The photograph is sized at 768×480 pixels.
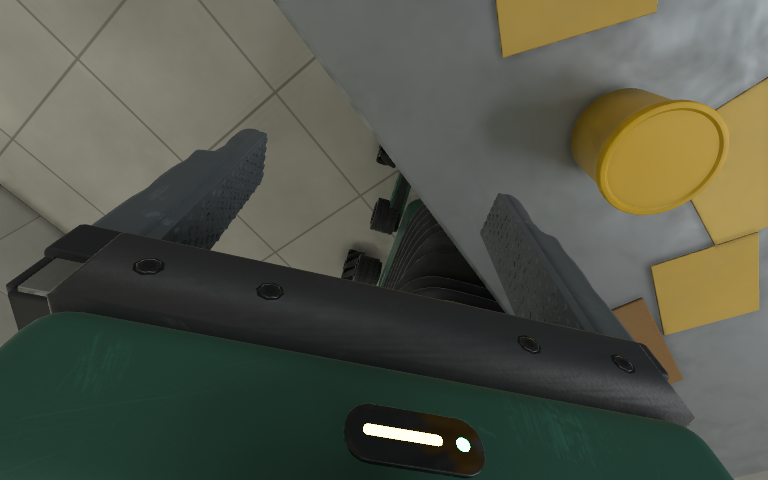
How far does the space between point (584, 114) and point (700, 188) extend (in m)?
0.126

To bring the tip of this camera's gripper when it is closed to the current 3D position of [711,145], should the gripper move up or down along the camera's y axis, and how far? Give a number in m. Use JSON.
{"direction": "up", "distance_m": 0.055}

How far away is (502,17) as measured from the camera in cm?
35.9

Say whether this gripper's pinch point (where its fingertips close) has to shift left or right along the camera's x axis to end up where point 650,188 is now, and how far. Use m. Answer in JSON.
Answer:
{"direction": "right", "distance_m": 0.247}

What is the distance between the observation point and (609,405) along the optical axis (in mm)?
68

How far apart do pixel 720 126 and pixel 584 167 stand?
0.108 meters

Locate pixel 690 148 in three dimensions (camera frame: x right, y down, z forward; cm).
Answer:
(26.5, -7.9, 33.0)

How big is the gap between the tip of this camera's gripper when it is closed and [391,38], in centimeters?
25.9

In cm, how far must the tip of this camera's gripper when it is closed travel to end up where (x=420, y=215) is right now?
67.4

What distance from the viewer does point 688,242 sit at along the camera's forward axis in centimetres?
47.7

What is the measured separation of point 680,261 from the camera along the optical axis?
48.5cm

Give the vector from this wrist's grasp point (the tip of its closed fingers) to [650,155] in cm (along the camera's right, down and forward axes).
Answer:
(23.6, -4.8, 15.1)

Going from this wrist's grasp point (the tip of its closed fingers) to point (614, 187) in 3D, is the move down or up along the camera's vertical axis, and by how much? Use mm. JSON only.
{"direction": "up", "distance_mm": 23}

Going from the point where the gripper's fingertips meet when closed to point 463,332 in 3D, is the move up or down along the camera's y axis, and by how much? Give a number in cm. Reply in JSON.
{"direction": "down", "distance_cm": 4.3}

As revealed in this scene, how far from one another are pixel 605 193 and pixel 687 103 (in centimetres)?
9.1

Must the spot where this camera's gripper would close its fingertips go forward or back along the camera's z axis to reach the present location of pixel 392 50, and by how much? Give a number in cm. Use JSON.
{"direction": "forward", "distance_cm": 19.8}

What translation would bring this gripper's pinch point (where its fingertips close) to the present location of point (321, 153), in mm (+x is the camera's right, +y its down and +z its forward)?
(-194, -245, 1010)

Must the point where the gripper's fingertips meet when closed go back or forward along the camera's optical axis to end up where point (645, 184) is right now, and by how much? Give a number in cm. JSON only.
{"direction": "forward", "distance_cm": 16.5}

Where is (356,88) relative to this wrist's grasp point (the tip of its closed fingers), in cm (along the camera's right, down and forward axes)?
(-2.8, -13.4, 21.9)

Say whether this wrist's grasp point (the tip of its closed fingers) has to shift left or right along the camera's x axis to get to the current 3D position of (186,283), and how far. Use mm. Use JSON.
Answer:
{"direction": "left", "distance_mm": 32}
